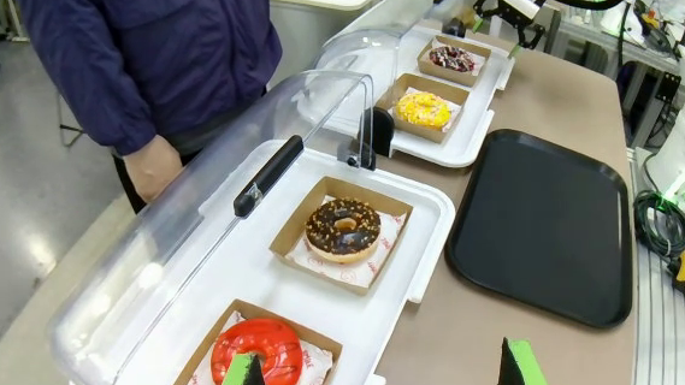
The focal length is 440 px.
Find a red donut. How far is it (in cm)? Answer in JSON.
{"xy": [270, 339], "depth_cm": 41.4}
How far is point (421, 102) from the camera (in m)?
0.713
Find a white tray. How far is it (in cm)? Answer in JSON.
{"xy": [241, 268], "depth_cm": 51.4}
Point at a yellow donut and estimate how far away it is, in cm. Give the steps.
Pixel: (420, 108)
Edge pixels: (398, 104), (451, 114)
Span in the image = sqrt((451 - 398)^2 + (114 - 104)^2) = 54 px
Real span ≈ 9.0 cm
Depth = focal length * real span / span in the image = 440 * 9.0 / 54 = 73.3 cm
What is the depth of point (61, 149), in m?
1.922
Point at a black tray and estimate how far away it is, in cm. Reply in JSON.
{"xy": [541, 235], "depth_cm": 57.9}
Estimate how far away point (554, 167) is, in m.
0.678
